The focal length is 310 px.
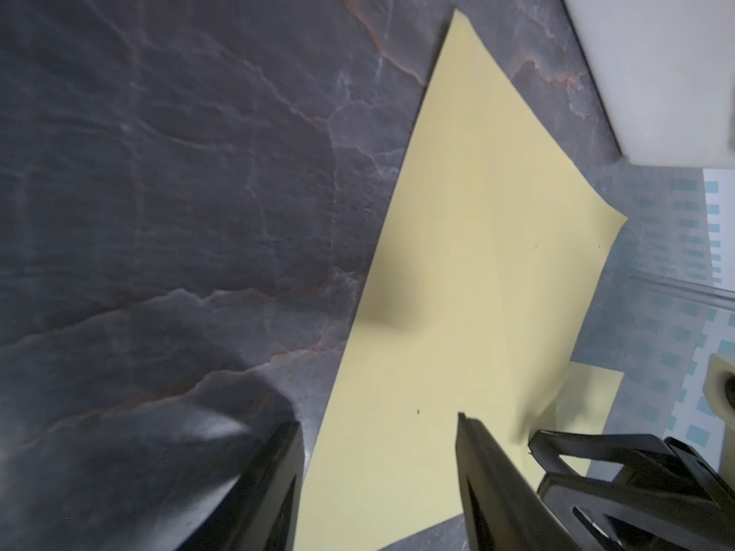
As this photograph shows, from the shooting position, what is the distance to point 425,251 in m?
0.11

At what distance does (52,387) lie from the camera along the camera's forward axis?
0.06 m

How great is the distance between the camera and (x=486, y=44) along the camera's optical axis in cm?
10.5

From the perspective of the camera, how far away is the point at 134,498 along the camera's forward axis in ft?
0.25

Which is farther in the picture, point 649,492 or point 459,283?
point 649,492

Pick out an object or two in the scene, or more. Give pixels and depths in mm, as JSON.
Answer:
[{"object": "bare table", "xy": [119, 191], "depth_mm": 60}]

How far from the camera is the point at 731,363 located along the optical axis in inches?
6.09

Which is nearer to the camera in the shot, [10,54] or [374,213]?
[10,54]

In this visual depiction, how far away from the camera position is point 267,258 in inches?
3.14

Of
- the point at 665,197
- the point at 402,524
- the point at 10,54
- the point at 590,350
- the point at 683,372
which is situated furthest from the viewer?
the point at 683,372

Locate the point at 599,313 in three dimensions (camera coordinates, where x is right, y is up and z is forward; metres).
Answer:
(0.179, -0.027, 0.234)

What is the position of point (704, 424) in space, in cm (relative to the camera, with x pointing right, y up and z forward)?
(69.4, -28.7, 62.6)

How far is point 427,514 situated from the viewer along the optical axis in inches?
6.02

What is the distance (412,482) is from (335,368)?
0.08m

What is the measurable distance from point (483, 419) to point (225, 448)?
129 millimetres

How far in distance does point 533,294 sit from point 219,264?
15.4 centimetres

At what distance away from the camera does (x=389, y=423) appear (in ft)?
0.40
